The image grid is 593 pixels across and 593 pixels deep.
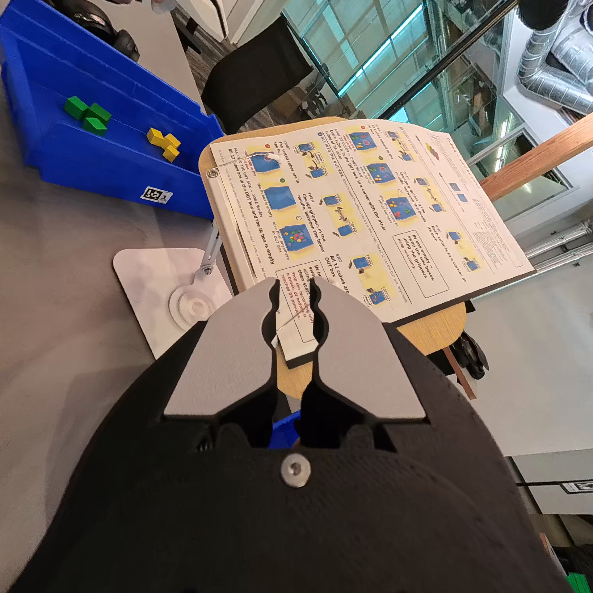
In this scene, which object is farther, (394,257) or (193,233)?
(193,233)

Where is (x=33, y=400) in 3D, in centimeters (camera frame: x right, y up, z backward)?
(-23.6, -9.3, -22.4)

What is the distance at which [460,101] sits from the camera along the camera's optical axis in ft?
12.839

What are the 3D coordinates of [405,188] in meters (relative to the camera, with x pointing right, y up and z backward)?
(0.145, 0.144, -0.330)

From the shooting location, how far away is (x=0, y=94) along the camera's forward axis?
12.67 inches

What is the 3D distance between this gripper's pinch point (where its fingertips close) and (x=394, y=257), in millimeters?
190

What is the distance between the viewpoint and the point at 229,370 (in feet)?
0.245

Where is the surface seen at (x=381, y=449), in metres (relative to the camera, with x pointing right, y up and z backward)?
(0.021, -0.038, -0.062)

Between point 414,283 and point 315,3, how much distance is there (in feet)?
19.504

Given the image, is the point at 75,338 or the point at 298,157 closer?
the point at 75,338

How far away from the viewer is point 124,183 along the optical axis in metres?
0.356

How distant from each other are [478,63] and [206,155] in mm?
4833

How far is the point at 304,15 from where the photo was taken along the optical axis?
4.057 metres

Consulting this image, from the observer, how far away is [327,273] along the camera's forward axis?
0.905ft

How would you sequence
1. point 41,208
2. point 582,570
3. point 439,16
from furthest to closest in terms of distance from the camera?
point 439,16, point 582,570, point 41,208

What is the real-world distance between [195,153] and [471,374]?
172.3 centimetres

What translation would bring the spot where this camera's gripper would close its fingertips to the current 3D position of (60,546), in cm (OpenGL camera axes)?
(-4.0, -5.1, 10.1)

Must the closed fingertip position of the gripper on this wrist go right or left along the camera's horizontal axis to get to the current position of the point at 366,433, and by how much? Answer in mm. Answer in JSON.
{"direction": "right", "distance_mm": 17}

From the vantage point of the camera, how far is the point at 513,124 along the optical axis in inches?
125.05

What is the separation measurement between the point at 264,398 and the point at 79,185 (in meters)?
0.425

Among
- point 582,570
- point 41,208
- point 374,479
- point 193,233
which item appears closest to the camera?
point 374,479

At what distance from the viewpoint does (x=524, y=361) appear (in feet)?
11.177

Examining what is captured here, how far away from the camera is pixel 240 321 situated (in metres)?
0.095

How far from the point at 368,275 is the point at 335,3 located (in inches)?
240.17

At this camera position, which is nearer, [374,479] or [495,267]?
[374,479]

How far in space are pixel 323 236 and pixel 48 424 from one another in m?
0.322

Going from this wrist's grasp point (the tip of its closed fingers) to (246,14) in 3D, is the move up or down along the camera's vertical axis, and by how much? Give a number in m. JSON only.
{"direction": "up", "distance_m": 4.286}
